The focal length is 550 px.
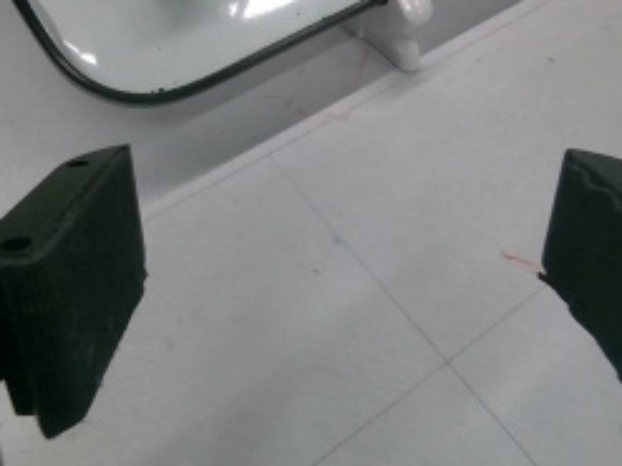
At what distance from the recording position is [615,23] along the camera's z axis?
229 millimetres

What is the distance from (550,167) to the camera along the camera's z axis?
0.622 feet

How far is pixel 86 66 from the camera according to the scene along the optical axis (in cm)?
15.8

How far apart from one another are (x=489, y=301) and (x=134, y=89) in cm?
12.4

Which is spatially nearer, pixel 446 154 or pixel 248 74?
pixel 446 154

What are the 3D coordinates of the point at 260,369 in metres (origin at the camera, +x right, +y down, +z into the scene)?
(-0.014, 0.038, 0.153)

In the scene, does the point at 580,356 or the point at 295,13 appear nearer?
the point at 580,356

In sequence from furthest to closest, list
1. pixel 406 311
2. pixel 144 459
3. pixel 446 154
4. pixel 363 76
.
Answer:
pixel 363 76 → pixel 446 154 → pixel 406 311 → pixel 144 459

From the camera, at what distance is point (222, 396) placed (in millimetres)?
149

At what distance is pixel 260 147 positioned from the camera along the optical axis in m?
0.20

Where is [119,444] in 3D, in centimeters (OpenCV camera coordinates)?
(-5.0, 5.5, 14.3)

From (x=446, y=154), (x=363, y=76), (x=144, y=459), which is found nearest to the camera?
(x=144, y=459)

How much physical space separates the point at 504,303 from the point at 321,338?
5.6 centimetres

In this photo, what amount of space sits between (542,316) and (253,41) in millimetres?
123

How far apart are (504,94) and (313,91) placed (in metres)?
0.07

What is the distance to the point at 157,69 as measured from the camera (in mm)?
165

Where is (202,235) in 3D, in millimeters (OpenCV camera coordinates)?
(-35, 1, 177)

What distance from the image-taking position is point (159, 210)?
18.2 centimetres

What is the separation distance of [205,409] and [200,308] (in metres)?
0.03

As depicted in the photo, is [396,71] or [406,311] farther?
[396,71]

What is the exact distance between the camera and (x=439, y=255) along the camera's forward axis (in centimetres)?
17.2

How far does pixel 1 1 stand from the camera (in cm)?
24.5

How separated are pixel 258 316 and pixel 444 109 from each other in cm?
10.6
